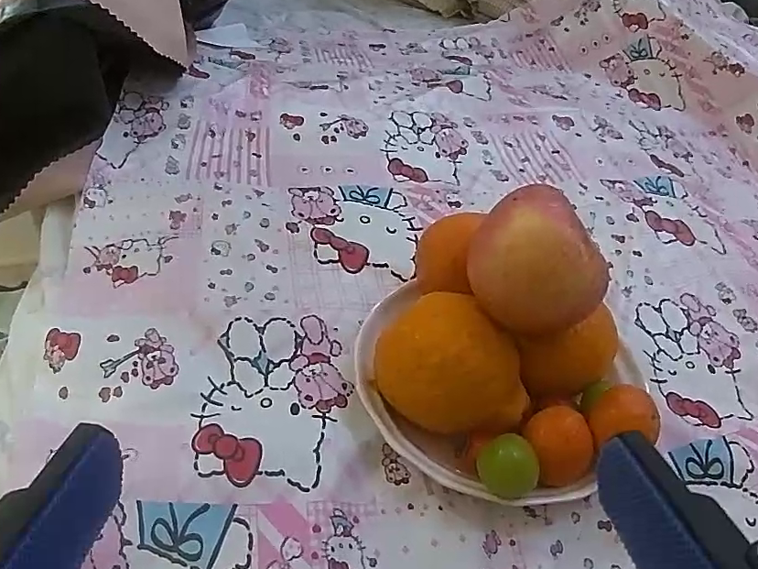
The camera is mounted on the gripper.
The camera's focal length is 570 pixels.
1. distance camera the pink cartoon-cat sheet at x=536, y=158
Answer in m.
0.602 m, roughly.
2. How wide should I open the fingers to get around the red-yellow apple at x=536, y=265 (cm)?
7.1 cm or so.
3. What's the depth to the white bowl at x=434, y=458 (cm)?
30.9 cm or so.
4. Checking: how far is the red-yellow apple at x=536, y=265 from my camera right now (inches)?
It's roughly 10.9 in from the lens.
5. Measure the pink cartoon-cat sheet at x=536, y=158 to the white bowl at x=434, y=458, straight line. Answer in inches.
Roughly 16.0 in in a straight line.
